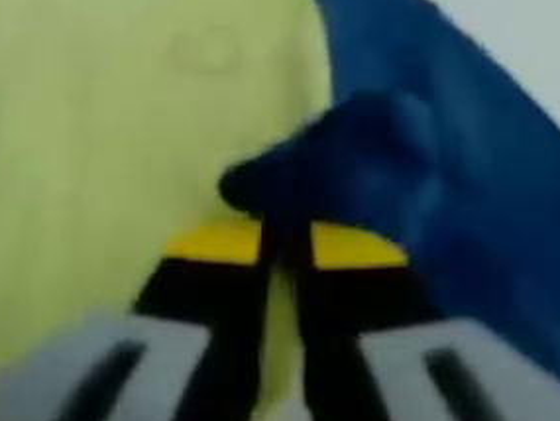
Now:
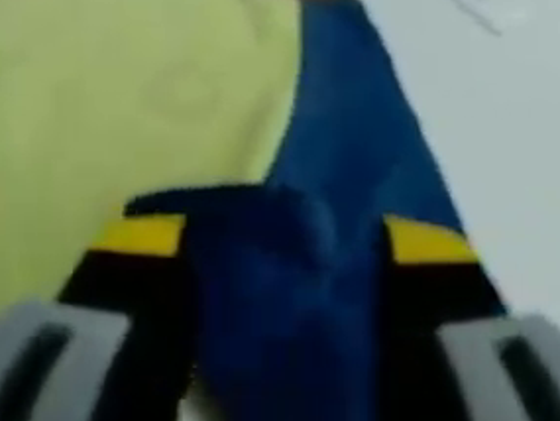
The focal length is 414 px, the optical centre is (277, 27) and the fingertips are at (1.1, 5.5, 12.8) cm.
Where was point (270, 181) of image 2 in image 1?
[340, 98]
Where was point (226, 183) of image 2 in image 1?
[295, 123]
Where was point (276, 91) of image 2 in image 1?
[298, 23]
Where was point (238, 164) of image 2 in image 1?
[296, 100]
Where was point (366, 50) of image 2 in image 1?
out of view
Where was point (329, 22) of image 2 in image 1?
out of view
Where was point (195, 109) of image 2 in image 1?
[223, 68]
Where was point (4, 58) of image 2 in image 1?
out of view
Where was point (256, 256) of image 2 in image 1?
[367, 166]
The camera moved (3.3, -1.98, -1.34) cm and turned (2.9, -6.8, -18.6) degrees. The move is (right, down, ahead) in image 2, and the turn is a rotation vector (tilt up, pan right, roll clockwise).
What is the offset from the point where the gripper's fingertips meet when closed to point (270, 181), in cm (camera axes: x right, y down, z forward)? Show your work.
Match in image 1: (340, 98)
Lens distortion: small
With the camera's turn undone = (340, 98) rotated by (-2.9, 6.8, 18.6) degrees = (361, 146)
Shift in x = 361 - 270 = 91 px
Pixels from centre = 361 - 277 = 84 px
Depth = (focal length · move right - pixels from centre · move ahead) / shift = (414 · 3.3 - 84 · (-1.34)) / 91 = (1366.2 - (-112.56)) / 91 = 1478.76 / 91 = 16.3 cm
Right of the camera ≈ -0.3 cm
Down from the camera ≈ 6.4 cm
Offset = (right, down, depth) - fingertips = (-0.3, 6.4, 16.3) - (1.1, 5.5, 12.8) = (-1.4, 0.9, 3.5) cm
Would the fingertips close on that exact spot? no
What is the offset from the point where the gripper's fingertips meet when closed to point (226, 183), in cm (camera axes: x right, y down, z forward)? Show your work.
Match in image 1: (295, 123)
Lens distortion: small
With the camera's turn undone = (295, 123) rotated by (-2.9, 6.8, 18.6) degrees = (309, 155)
Shift in x = 309 - 226 = 83 px
Pixels from centre = 309 - 277 = 32 px
Depth = (focal length · move right - pixels from centre · move ahead) / shift = (414 · 3.3 - 32 · (-1.34)) / 83 = (1366.2 - (-42.88)) / 83 = 1409.08 / 83 = 17.0 cm
Right of the camera ≈ -2.2 cm
Down from the camera ≈ 6.8 cm
Offset = (right, down, depth) - fingertips = (-2.2, 6.8, 17.0) - (1.1, 5.5, 12.8) = (-3.3, 1.3, 4.2) cm
Would the fingertips close on that exact spot? no
